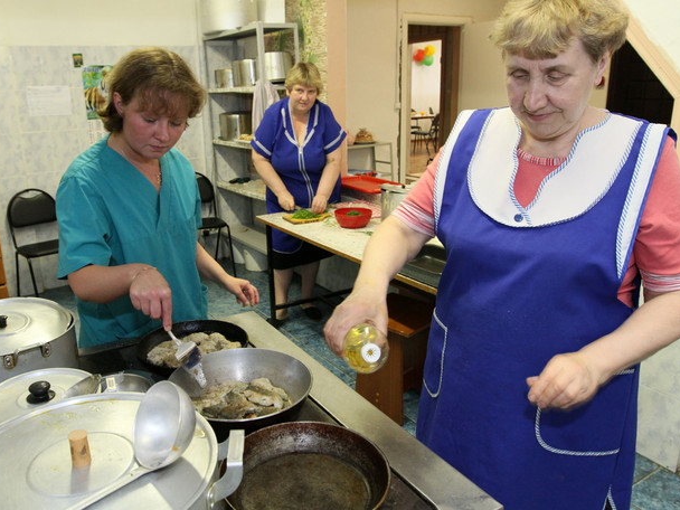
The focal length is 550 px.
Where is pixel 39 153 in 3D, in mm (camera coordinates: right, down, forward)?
(-2587, -872, 4714)

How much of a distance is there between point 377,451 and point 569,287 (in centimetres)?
50

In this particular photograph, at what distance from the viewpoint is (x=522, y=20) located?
1.00 m

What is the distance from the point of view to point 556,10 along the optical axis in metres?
0.97

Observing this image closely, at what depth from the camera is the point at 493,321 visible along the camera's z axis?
1.17 m

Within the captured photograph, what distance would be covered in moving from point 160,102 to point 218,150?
4270 mm

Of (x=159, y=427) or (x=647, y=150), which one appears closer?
(x=159, y=427)

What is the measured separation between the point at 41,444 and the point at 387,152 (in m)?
6.58

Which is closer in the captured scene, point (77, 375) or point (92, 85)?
point (77, 375)

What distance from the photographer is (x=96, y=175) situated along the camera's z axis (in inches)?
55.3

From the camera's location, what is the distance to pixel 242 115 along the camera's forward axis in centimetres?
505

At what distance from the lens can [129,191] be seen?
1.45 m

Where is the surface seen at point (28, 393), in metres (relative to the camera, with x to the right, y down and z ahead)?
(-0.51, 0.23, 0.90)

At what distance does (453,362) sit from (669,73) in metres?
1.81

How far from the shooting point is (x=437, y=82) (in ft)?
48.5

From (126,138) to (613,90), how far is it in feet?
26.5

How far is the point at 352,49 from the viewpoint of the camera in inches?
253

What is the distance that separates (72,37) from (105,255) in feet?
13.7

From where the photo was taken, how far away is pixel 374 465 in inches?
35.3

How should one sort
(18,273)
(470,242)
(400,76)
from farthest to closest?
(400,76) > (18,273) > (470,242)

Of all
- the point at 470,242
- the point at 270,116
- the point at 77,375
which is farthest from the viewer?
the point at 270,116

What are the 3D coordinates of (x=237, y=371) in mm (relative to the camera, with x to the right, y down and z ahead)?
(-228, 261, 1220)

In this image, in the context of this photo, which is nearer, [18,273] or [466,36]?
[18,273]
